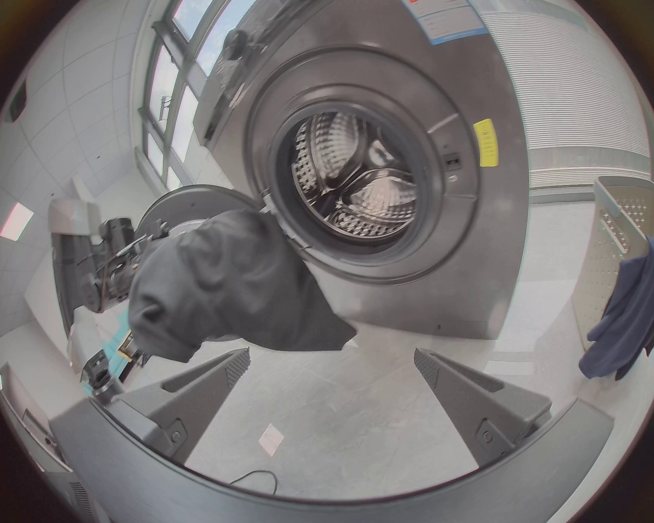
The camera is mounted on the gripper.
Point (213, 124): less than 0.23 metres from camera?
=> nope
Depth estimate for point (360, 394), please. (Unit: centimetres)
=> 42.9
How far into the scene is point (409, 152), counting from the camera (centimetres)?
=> 19.5
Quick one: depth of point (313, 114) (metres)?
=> 0.214
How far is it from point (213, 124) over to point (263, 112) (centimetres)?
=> 16.3
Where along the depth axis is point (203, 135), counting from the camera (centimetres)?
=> 32.2
